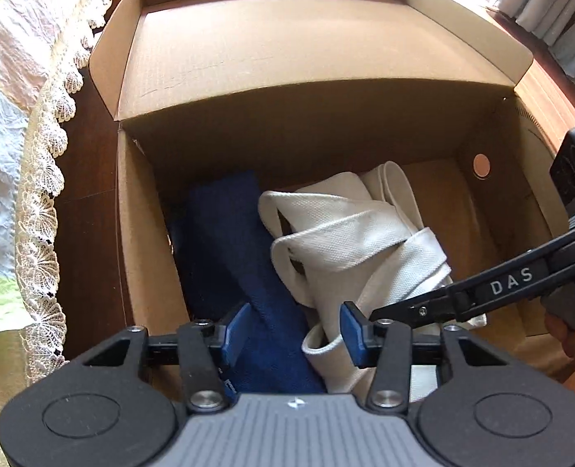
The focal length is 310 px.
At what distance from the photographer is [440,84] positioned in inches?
7.10

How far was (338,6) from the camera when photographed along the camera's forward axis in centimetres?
23.5

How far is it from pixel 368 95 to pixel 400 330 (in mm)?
146

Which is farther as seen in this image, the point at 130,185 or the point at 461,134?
the point at 461,134

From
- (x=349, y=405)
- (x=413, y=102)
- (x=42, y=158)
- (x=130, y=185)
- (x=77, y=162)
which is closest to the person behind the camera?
(x=349, y=405)

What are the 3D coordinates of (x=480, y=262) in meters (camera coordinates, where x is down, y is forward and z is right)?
(0.028, 0.263, 0.191)

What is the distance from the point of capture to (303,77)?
158 millimetres

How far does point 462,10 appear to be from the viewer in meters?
0.22

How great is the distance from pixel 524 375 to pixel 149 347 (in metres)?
0.11

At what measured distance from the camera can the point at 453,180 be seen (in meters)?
0.29

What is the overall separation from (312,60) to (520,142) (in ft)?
0.66

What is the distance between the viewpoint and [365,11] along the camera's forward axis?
237mm

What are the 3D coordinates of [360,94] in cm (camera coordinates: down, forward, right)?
(-8.7, 17.4, 4.5)

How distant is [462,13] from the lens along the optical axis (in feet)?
0.73

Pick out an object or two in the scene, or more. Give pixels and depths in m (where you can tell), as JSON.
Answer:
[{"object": "dark blue folded bag", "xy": [232, 252], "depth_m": 0.179}, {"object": "lace-edged cloth", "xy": [38, 199]}]

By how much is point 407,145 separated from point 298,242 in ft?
0.50

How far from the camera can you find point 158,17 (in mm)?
211

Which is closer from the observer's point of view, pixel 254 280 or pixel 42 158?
pixel 254 280
